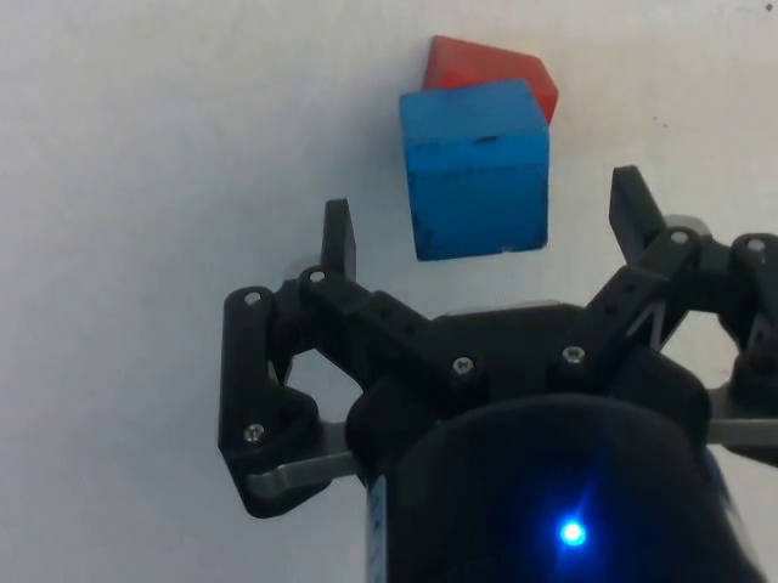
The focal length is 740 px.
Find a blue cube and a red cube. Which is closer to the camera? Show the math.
Blue cube: pixel (477, 168), depth ≈ 24.8 cm
Red cube: pixel (489, 72), depth ≈ 29.5 cm
Depths: 24.8 < 29.5
Closer: blue cube
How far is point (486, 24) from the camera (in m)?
0.322
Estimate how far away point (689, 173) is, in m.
0.365
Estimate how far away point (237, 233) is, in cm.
37.9
